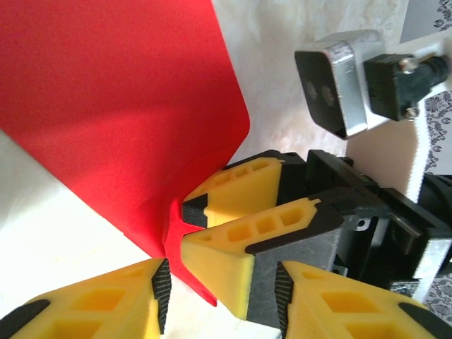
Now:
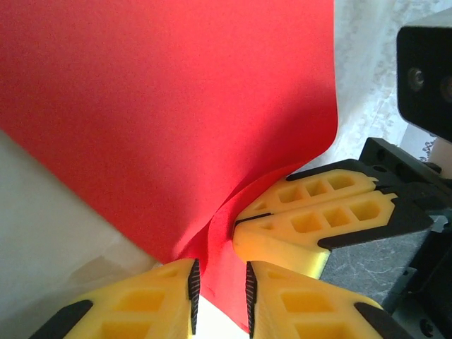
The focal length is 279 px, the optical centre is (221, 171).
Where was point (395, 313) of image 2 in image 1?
hidden
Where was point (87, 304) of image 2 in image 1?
on the gripper
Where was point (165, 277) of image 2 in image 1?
on the gripper
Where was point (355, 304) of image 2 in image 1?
on the gripper
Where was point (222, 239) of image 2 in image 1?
[169, 224]
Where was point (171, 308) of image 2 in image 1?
on the gripper
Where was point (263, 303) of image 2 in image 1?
on the gripper
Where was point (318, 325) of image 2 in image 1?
on the gripper
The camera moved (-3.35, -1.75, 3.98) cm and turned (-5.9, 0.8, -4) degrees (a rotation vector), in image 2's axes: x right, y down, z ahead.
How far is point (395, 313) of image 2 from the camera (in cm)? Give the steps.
Same point in image 1: hidden, so can't triangulate
Depth ≈ 12.3 cm
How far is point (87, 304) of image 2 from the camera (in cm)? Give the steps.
Same point in image 1: it moves with the camera, so can't triangulate
Depth ≈ 6.2 cm
